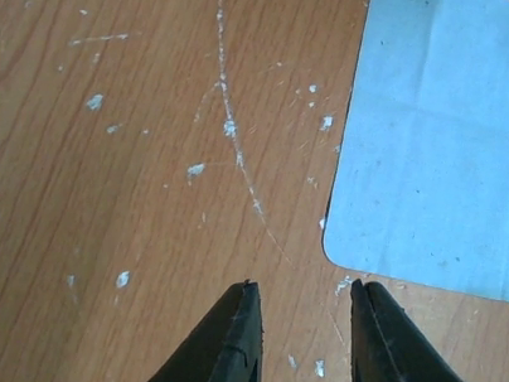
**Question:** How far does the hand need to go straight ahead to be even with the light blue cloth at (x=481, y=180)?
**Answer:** 11.7cm.

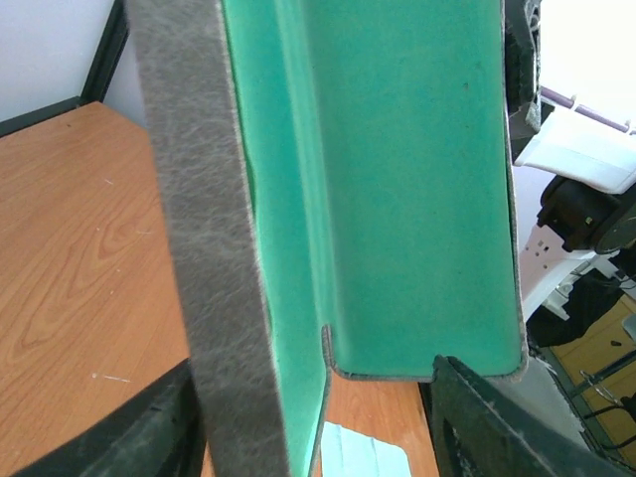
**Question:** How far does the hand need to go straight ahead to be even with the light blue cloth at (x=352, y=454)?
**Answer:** 23.6cm.

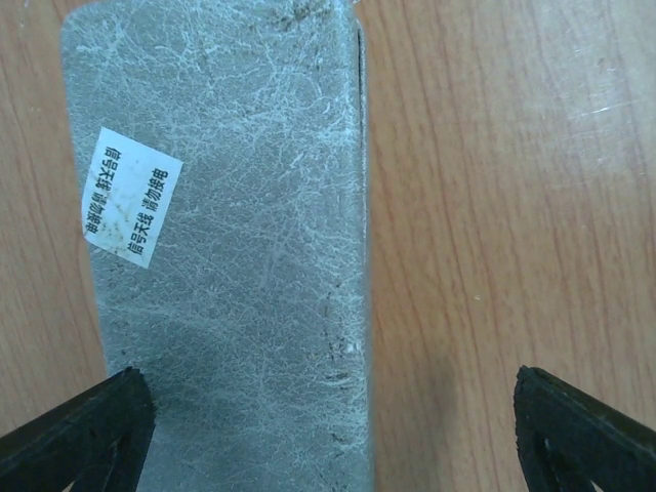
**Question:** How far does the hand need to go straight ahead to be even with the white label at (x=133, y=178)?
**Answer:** 1.0cm.

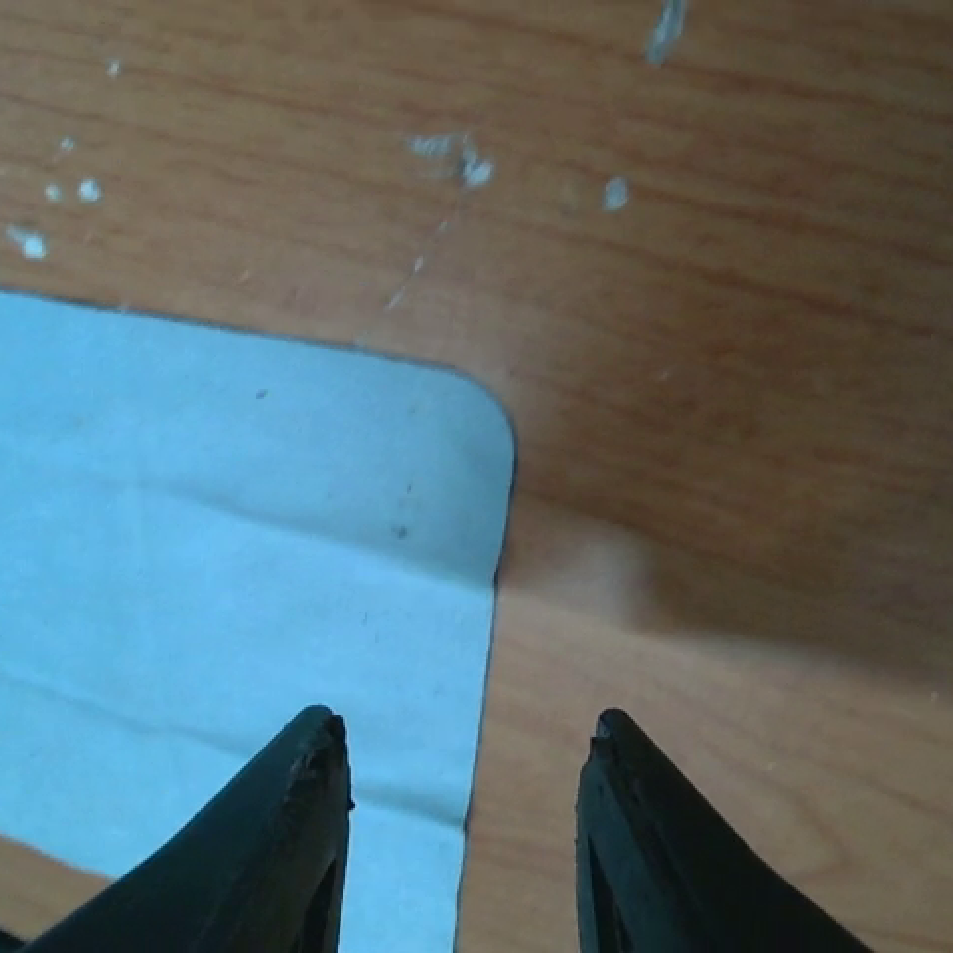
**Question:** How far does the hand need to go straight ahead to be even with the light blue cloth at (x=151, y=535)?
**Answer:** 4.2cm.

